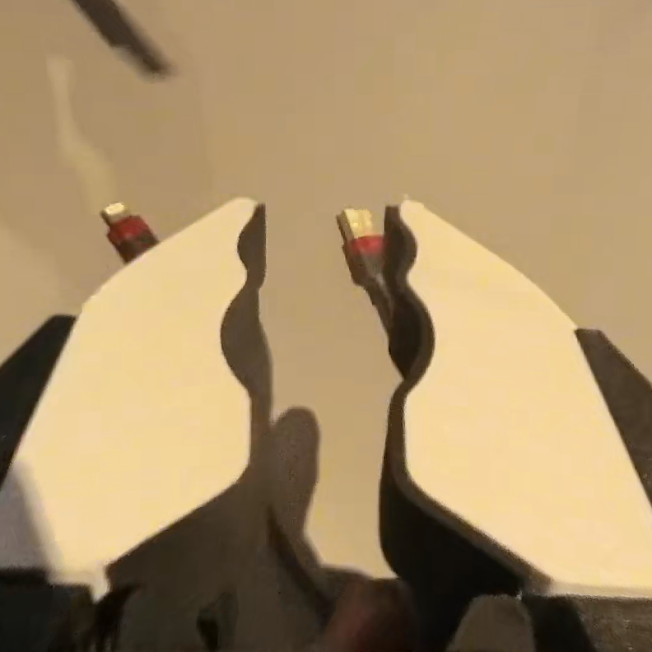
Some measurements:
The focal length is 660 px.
(1) Pixel <58, 524> or pixel <53, 226>, which one's closer?
A. pixel <53, 226>
B. pixel <58, 524>
Solution: B.
(2) So how far away from us is pixel <552, 632> in this picture?
A. 12 centimetres
B. 7 centimetres
Solution: B.
(3) Which has more distance from the camera: pixel <532, 433> or pixel <379, 616>?
A. pixel <532, 433>
B. pixel <379, 616>
Solution: B.
(4) How far back from the lens is pixel <225, 360>?
A. 9 centimetres
B. 4 centimetres
Solution: A.
(5) Looking at this photo, what's the depth of pixel <396, 314>?
A. 17 centimetres
B. 10 centimetres
Solution: B.
(6) What's the length of the vector from pixel <552, 632> to pixel <532, 433>?
A. 2 centimetres
B. 8 centimetres
C. 4 centimetres
Solution: A.
(7) Compute the norm of the vector from pixel <396, 314> to pixel <58, 524>.
A. 3 centimetres
B. 25 centimetres
C. 12 centimetres
D. 6 centimetres
Solution: D.
